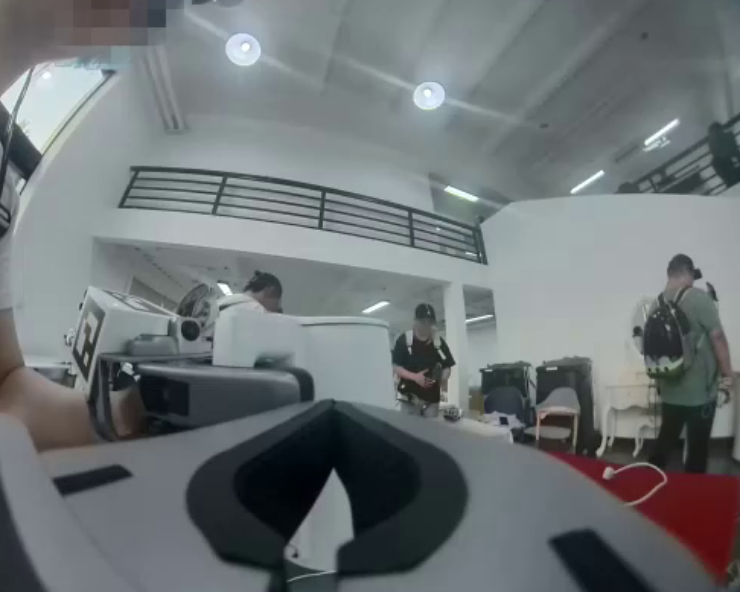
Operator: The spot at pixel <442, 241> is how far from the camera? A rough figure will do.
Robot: 149 inches from the camera.
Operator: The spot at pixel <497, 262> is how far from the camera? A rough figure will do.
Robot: 142 inches from the camera.
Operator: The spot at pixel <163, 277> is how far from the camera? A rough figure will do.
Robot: 131 inches from the camera.
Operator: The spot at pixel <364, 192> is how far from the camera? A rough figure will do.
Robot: 135 inches from the camera.
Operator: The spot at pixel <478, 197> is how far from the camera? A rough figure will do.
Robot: 186 inches from the camera.
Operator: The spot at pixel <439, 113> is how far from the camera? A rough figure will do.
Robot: 130 inches from the camera.
